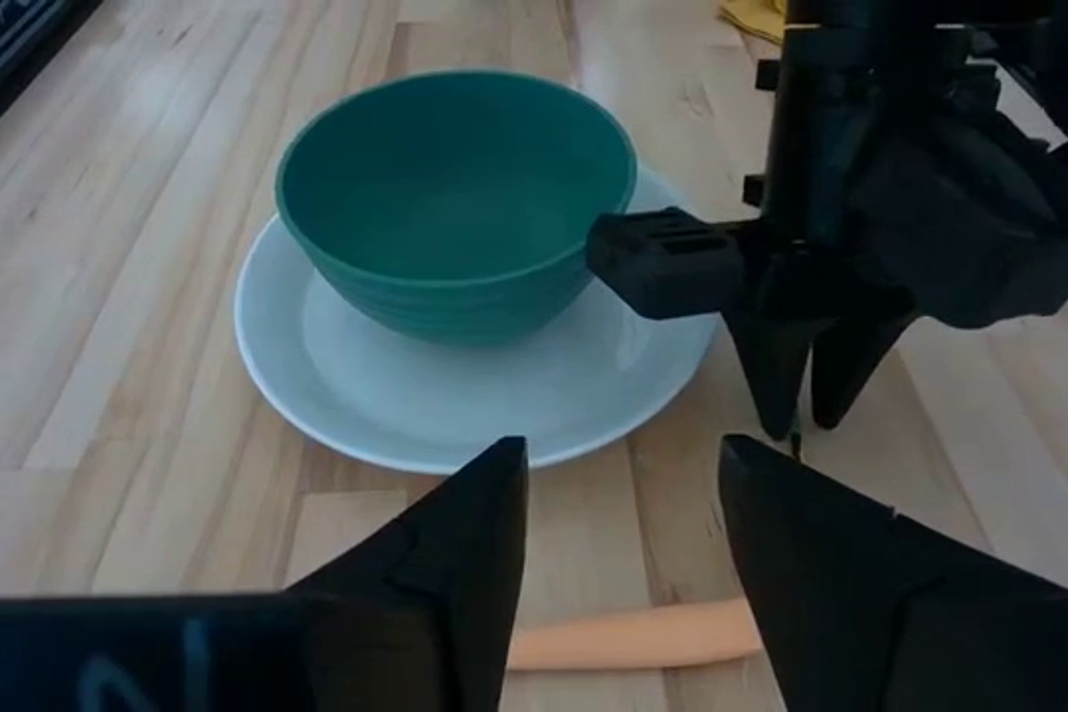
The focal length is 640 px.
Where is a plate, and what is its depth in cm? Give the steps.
Pixel: (406, 402)
Edges: (233, 322), (661, 408)
Size in the image = sqrt((661 - 233)^2 + (408 - 322)^2) = 437 px
True size ≈ 18.8 cm
Distance from the camera = focal length * true size / size in the image = 640 * 18.8 / 437 = 27.5 cm
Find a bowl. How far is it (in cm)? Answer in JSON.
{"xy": [451, 177], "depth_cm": 32.7}
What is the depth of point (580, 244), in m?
0.241
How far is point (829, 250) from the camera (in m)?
0.216
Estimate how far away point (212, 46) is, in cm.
49.3
